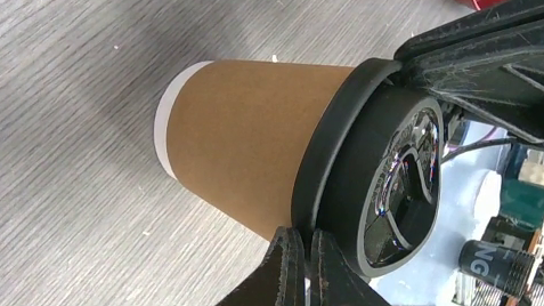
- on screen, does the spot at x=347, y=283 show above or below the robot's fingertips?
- In the photo, the spot at x=347, y=283 is below the robot's fingertips.
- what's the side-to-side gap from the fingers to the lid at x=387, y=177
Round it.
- 3 cm right or so.
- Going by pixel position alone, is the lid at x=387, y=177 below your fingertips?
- No.
